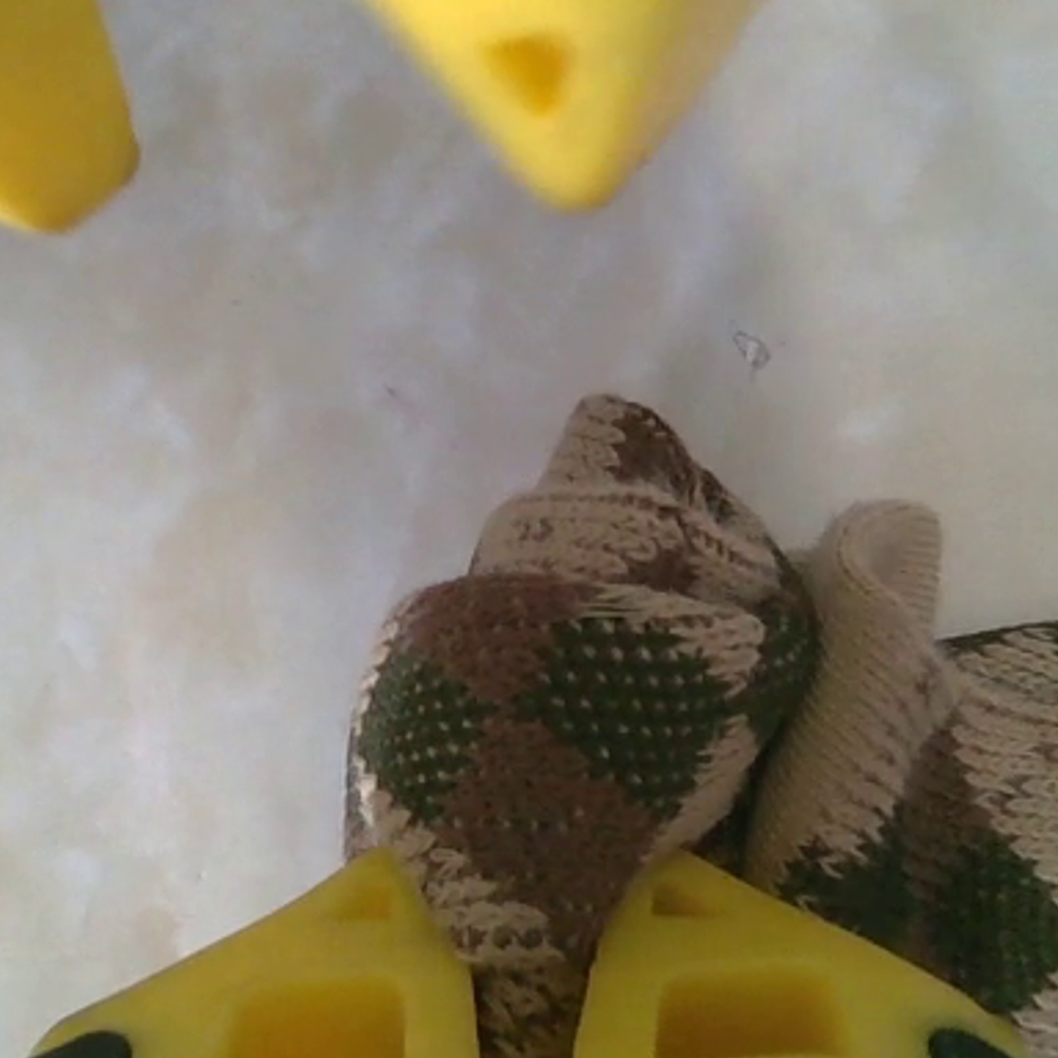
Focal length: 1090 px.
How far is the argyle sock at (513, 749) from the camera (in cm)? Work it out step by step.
Physical size ≈ 2.8 cm
Opposite edges: (371, 668), (684, 848)
Apparent size = sqrt((684 - 371)^2 + (848 - 668)^2) = 361 px
Depth = focal length * physical size / apparent size = 1090 * 2.8 / 361 = 8.5 cm
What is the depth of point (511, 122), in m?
0.06
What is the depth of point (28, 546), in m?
0.14
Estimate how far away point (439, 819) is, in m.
0.08
